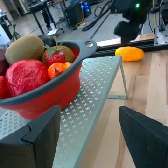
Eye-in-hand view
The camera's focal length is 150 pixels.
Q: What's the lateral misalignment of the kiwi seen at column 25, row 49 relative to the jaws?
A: My estimate is 0.10 m to the left.
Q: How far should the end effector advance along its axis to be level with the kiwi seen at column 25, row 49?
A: That'd be 0.16 m.
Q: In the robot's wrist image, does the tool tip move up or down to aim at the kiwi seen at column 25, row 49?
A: Head up to aim at the kiwi seen at column 25, row 49.
